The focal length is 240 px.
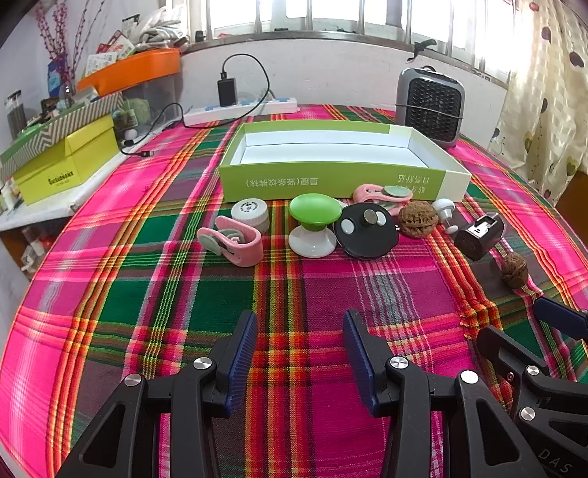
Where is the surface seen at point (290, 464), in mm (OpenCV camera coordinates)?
(-2, 94, 69)

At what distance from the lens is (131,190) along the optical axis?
9.77 inches

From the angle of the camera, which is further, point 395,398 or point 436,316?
point 436,316

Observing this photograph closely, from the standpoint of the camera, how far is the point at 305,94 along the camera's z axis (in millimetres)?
588

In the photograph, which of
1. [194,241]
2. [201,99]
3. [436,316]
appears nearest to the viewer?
[436,316]

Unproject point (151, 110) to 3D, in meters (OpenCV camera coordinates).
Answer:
(-0.355, -0.328, 0.468)

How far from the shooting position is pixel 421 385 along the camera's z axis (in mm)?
59

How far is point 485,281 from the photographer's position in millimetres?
137

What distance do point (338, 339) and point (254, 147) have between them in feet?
0.887

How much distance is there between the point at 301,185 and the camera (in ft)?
0.651

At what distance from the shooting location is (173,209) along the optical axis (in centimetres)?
20.9

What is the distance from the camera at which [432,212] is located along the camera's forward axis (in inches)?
6.19

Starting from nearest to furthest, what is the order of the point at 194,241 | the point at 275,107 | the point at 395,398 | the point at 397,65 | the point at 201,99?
1. the point at 395,398
2. the point at 194,241
3. the point at 275,107
4. the point at 397,65
5. the point at 201,99

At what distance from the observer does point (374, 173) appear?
0.190m

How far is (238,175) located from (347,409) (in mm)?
177

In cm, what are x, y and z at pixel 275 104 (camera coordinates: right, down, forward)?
(-4.0, -28.9, 46.2)

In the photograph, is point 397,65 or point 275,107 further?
point 397,65

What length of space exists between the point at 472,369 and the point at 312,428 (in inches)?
3.65

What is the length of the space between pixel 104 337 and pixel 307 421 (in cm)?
13.2

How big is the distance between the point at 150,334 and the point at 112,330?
0.032m

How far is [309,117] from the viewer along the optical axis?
0.445 m

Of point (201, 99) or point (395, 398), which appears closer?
point (395, 398)

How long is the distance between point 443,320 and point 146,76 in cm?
65.9
